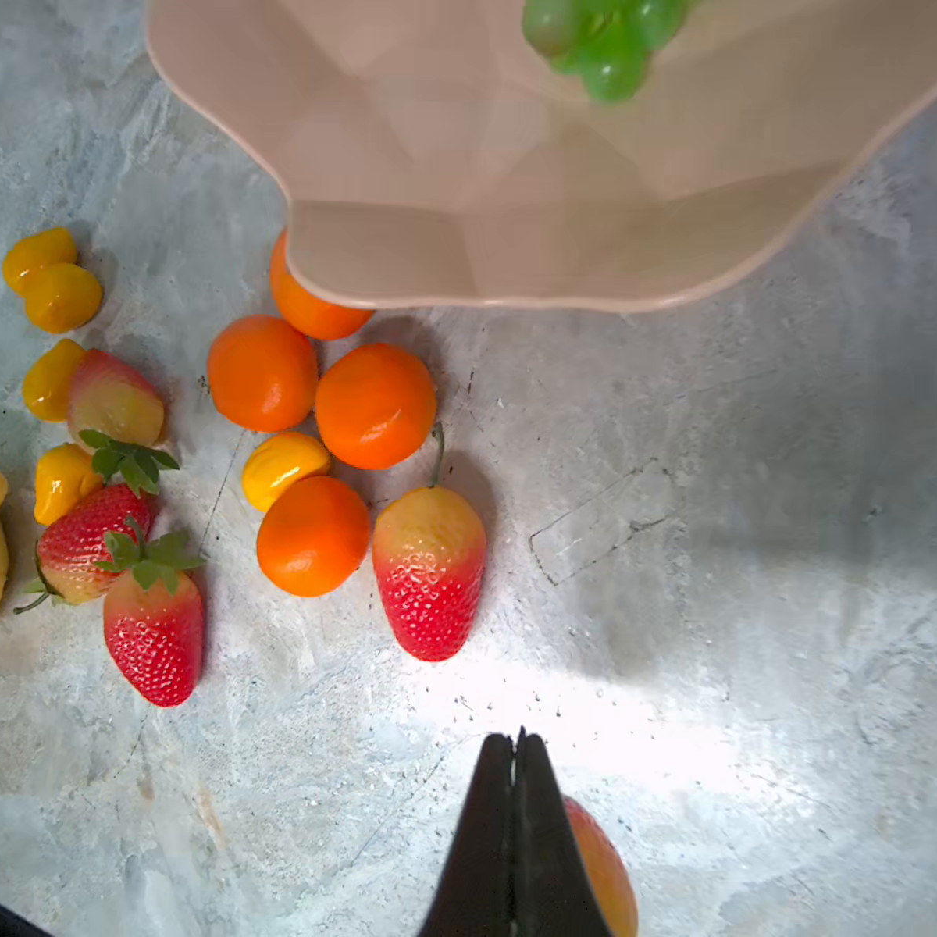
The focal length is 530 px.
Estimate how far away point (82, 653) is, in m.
0.278
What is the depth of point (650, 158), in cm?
15.8
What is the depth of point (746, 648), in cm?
16.7
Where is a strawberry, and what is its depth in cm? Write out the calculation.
Pixel: (429, 572)
Opposite edges: (372, 542), (486, 542)
Apparent size = 486 − 372 = 114 px
True size ≈ 3.9 cm
Depth = focal length × true size / apparent size = 530 × 3.9 / 114 = 18.1 cm
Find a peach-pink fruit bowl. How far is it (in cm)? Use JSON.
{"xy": [470, 162], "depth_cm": 17.9}
